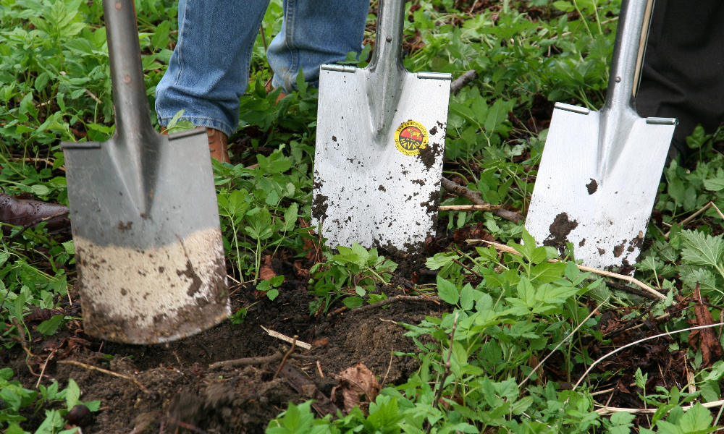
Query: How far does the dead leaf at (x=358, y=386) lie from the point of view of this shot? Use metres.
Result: about 0.890 m
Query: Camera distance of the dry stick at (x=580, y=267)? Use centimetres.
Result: about 110.1 cm
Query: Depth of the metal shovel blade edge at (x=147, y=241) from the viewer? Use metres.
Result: about 0.951 m
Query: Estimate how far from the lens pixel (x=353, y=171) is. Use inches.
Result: about 46.1 in
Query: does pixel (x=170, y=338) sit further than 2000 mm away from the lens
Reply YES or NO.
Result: NO
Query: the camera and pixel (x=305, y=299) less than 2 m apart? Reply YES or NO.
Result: YES
